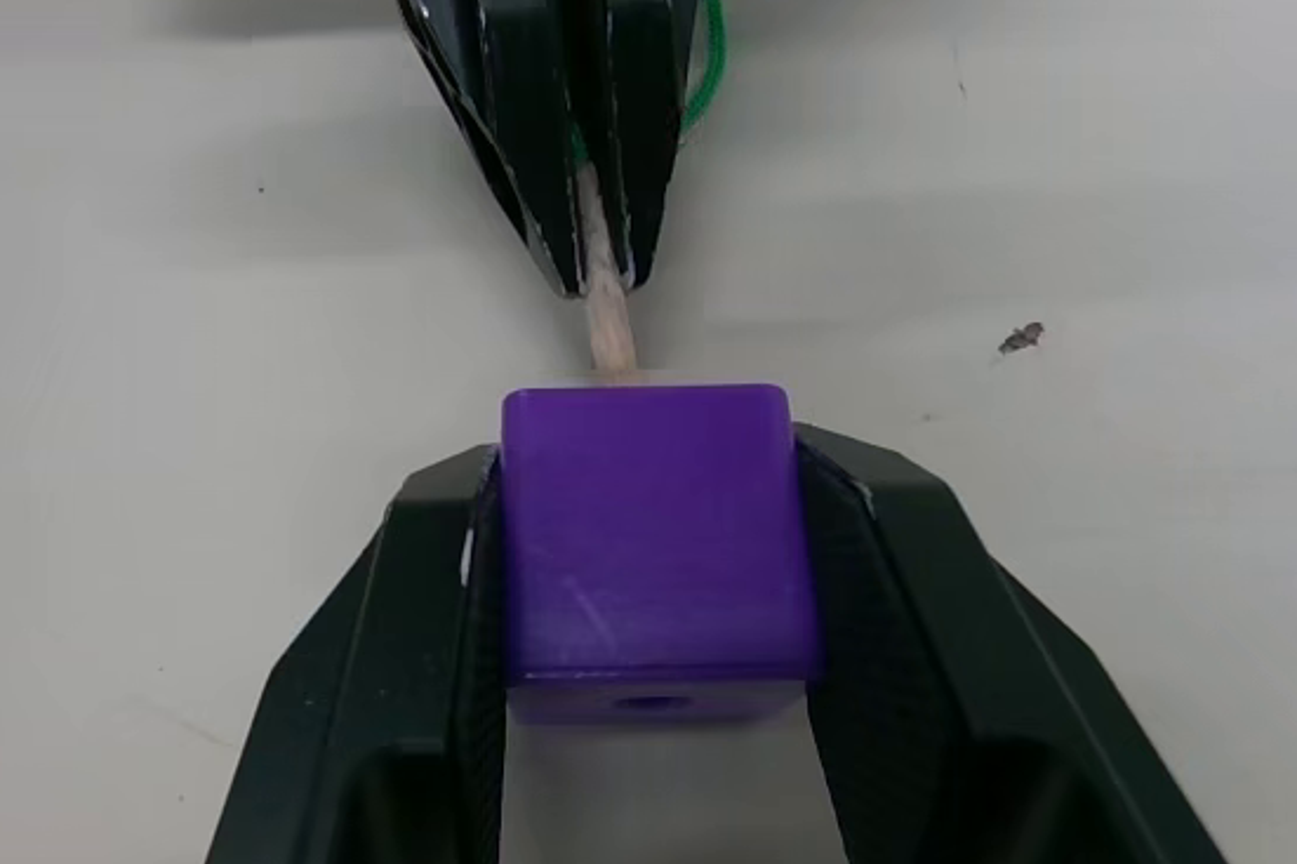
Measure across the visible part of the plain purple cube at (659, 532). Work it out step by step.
Physical size ≈ 3.1 cm
Edge pixels: (656, 387), (665, 718)
Size in pixels = √((665 − 656)² + (718 − 387)²) = 331 px
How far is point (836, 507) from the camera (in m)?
0.08
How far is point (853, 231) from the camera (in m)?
0.13
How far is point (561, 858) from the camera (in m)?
0.09
